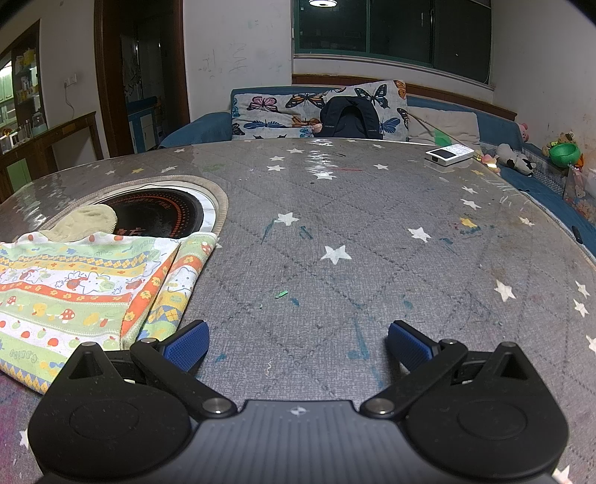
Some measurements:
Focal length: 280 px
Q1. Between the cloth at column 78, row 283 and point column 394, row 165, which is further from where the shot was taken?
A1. point column 394, row 165

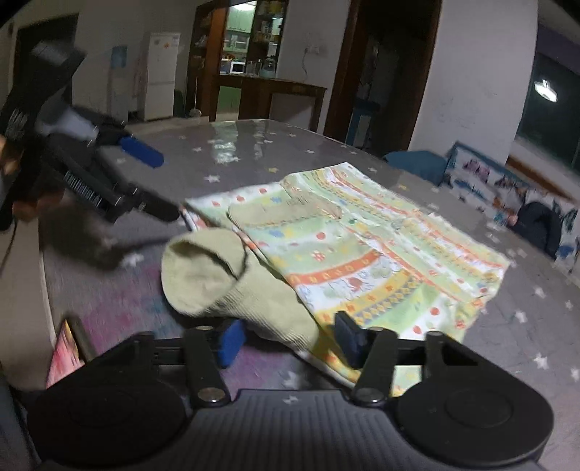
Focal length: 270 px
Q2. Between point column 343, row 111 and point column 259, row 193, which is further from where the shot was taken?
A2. point column 343, row 111

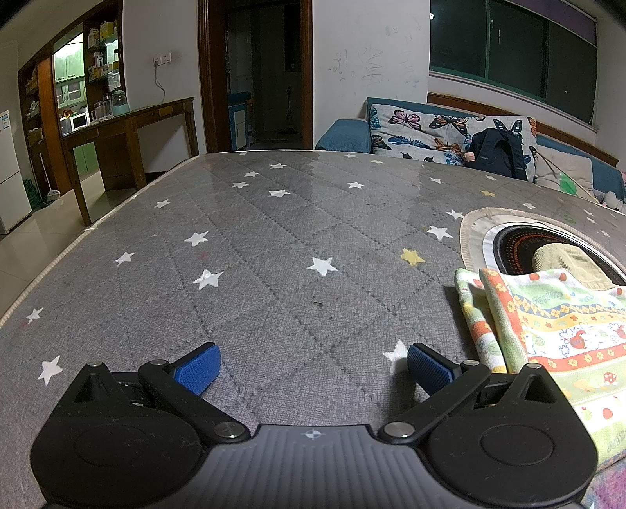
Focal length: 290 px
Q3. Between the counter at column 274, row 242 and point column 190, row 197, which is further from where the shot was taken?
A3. point column 190, row 197

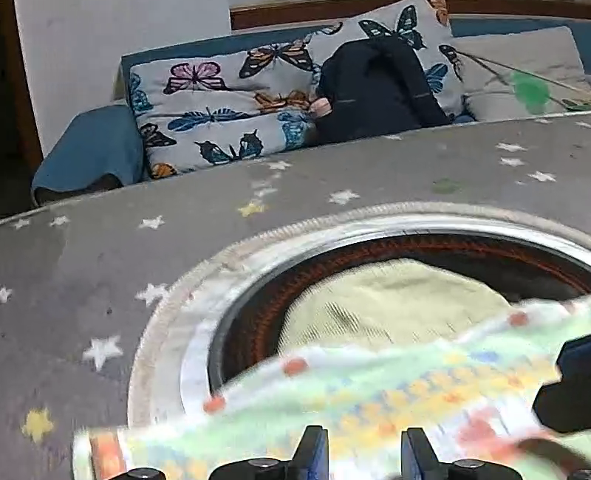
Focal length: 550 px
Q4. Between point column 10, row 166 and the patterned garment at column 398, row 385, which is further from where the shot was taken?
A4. point column 10, row 166

